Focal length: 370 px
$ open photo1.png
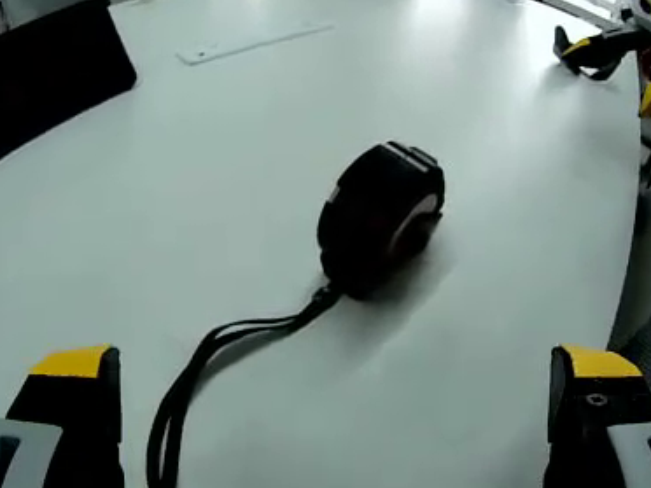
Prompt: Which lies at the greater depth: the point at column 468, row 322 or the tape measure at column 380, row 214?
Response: the point at column 468, row 322

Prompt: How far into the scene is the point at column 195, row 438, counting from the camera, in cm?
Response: about 17.2 cm

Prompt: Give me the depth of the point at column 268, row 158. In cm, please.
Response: about 33.1 cm

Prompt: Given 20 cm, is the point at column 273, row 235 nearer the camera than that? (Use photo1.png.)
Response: no

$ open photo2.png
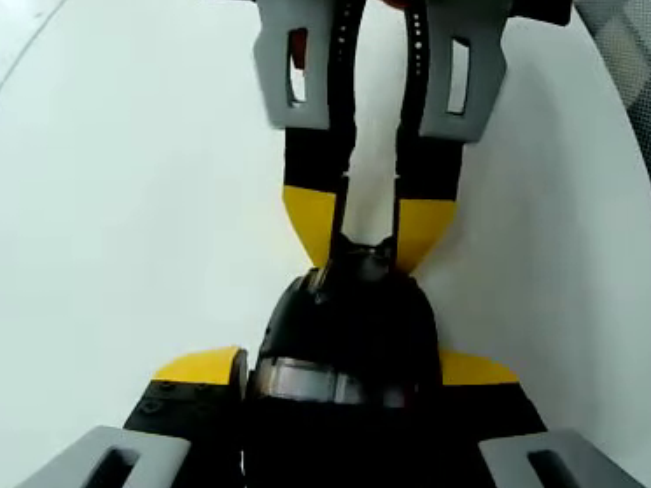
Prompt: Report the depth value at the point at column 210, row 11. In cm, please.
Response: about 24.9 cm

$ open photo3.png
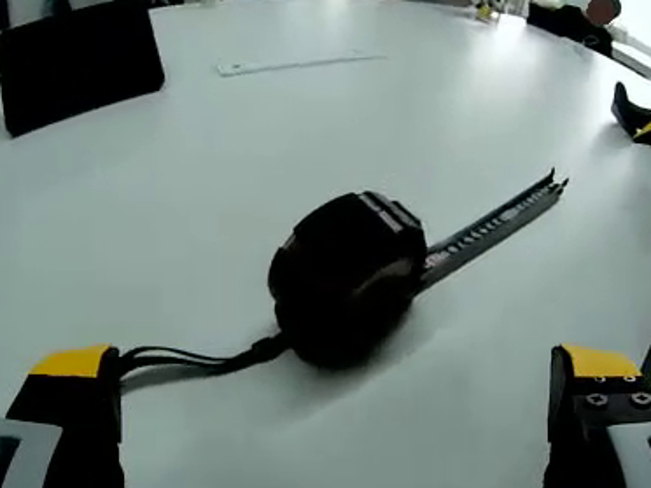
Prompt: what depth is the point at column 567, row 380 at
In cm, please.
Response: about 8.4 cm

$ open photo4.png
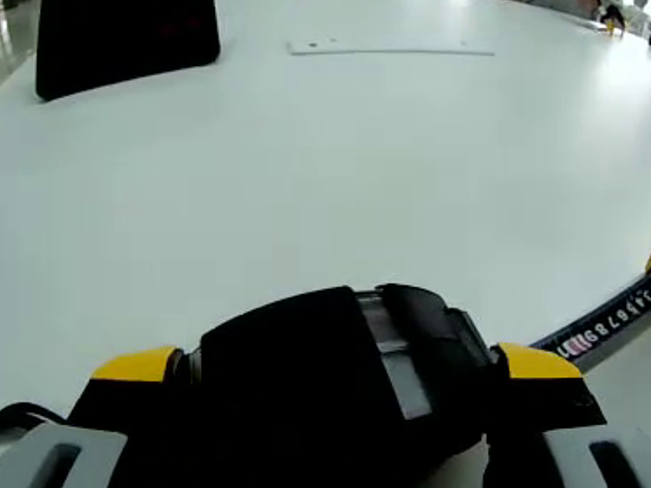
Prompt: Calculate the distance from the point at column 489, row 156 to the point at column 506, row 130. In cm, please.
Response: about 5.7 cm

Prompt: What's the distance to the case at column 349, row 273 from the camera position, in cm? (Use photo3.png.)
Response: about 16.5 cm

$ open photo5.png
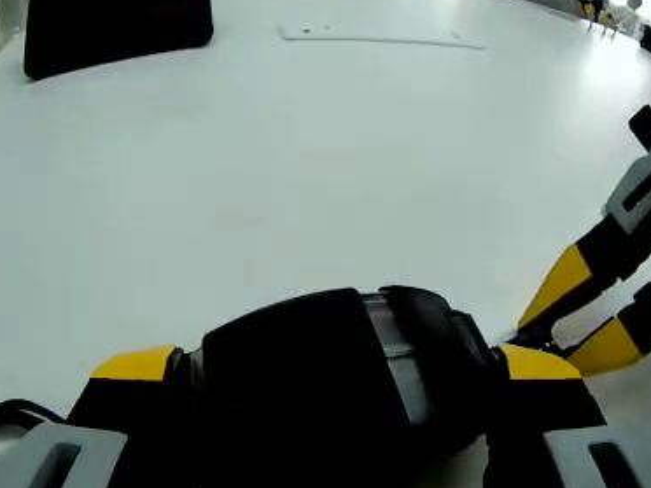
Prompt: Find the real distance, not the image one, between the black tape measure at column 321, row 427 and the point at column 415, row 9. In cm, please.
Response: about 68.2 cm

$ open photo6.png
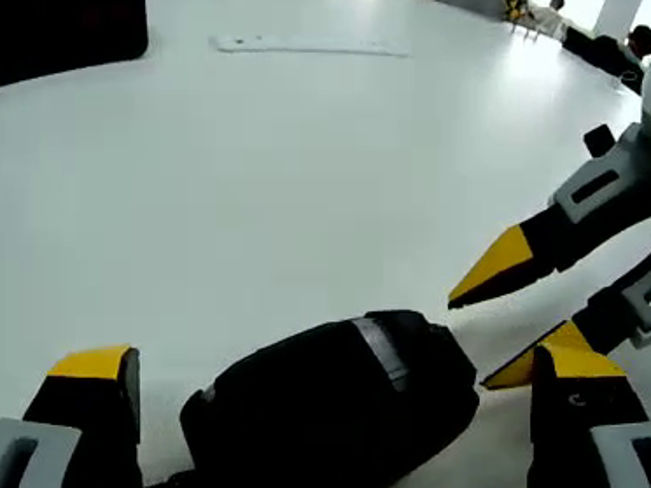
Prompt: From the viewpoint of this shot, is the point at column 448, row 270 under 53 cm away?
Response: yes

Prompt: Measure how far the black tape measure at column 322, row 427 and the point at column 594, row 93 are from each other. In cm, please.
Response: about 107.7 cm

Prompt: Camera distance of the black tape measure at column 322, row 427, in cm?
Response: about 7.0 cm

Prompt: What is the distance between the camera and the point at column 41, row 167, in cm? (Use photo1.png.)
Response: about 30.1 cm

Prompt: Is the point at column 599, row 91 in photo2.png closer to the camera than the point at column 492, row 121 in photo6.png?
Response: yes

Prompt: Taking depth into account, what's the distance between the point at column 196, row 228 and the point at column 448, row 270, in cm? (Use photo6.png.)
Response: about 15.4 cm

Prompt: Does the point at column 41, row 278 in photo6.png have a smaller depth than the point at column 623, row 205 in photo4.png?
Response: yes

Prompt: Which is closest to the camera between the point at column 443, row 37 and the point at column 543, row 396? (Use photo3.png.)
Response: the point at column 543, row 396

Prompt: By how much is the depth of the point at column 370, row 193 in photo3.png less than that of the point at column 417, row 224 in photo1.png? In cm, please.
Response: 3.8 cm

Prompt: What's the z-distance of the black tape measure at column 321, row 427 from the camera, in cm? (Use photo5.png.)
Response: about 7.1 cm

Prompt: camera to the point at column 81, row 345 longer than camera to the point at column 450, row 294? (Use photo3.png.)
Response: no

